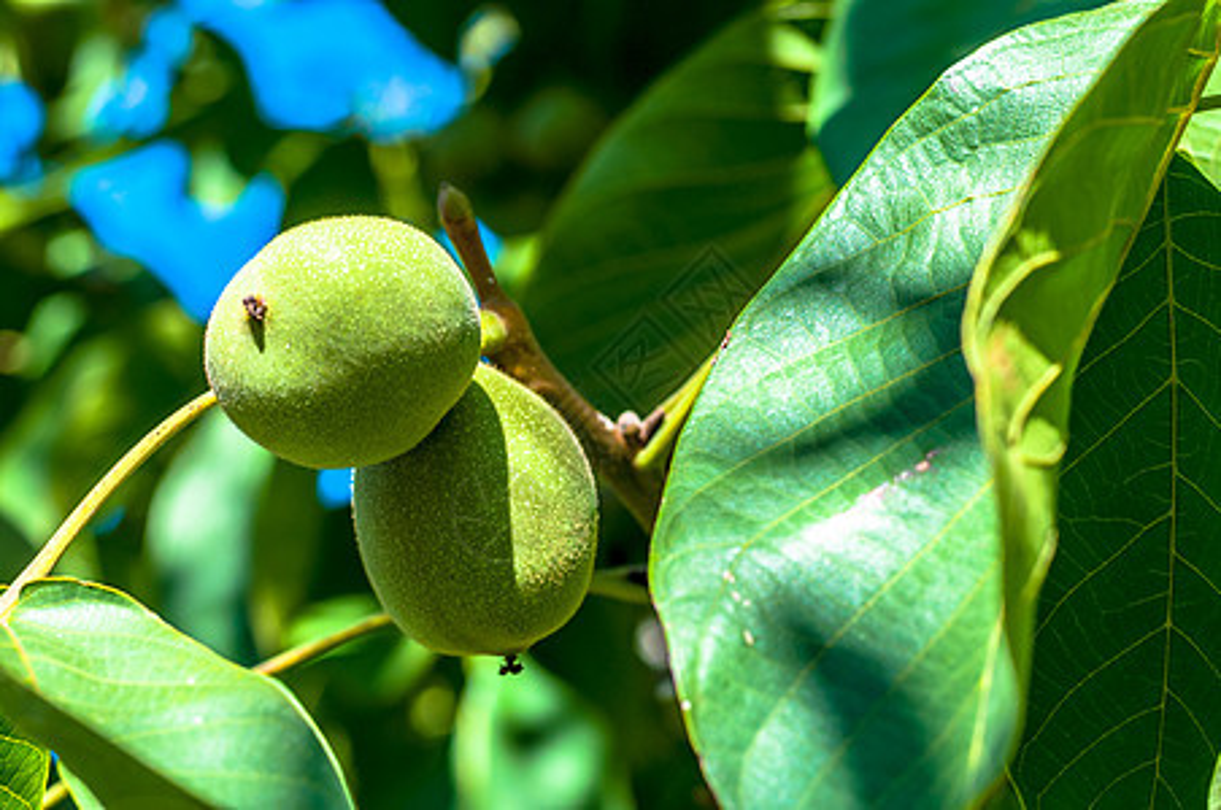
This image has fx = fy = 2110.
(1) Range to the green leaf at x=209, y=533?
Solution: About 510 mm.
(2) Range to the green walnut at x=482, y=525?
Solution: About 312 mm.
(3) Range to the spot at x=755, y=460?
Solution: About 281 mm.
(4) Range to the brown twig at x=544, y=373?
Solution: About 342 mm.
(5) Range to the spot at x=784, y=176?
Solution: About 458 mm.
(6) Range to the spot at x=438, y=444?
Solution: About 318 mm.
